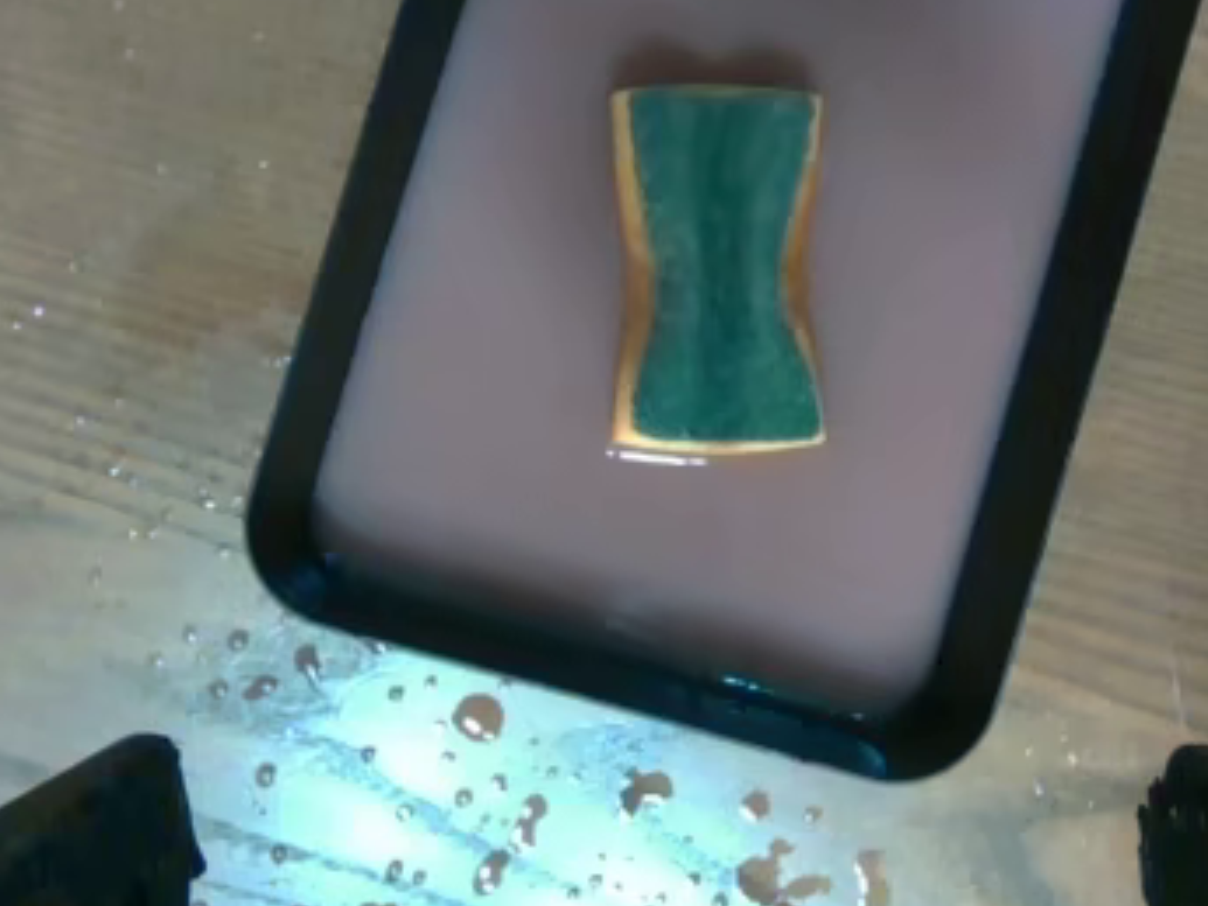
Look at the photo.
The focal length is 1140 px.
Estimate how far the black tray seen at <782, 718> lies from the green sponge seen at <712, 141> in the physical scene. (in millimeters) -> 156
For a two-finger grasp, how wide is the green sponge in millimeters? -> 45
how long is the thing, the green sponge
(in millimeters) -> 91
